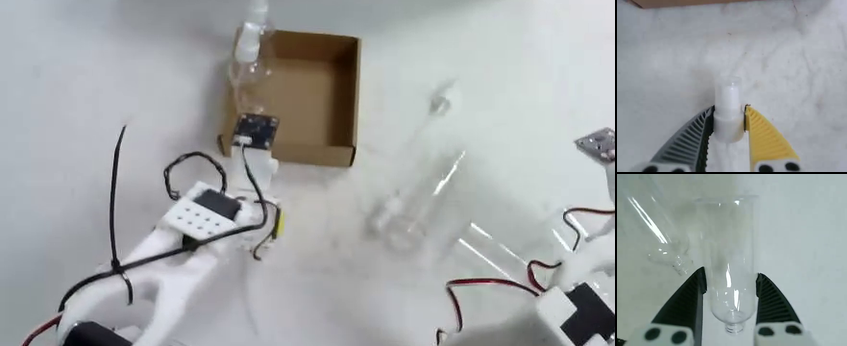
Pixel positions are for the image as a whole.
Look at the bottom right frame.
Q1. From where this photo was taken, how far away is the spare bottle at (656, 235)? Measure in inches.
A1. 6.5 in

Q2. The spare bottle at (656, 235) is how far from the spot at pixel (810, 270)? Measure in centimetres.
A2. 16.8 cm

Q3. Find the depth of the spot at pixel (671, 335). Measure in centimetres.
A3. 7.1 cm

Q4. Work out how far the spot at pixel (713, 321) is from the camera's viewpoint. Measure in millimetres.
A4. 212 mm

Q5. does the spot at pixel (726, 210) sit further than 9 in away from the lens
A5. No

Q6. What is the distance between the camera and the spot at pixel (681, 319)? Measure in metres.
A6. 0.086 m

